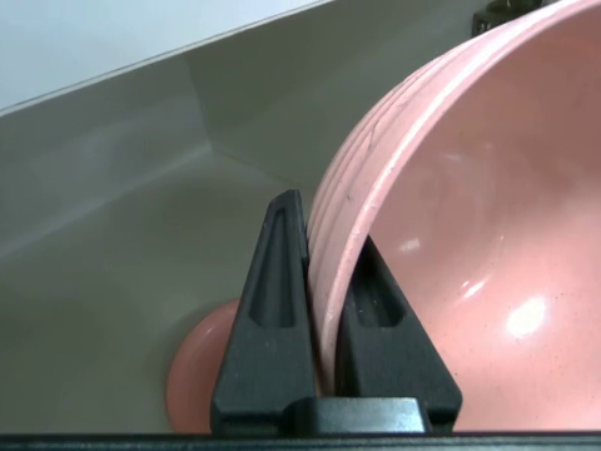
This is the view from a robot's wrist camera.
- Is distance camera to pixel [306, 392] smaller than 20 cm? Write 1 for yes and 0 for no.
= 1
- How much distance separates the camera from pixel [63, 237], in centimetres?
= 54.5
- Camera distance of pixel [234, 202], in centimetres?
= 59.7
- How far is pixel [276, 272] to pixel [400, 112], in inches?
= 1.7
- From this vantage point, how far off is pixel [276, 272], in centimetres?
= 8.7
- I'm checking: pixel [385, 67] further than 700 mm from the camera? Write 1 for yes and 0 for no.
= 0
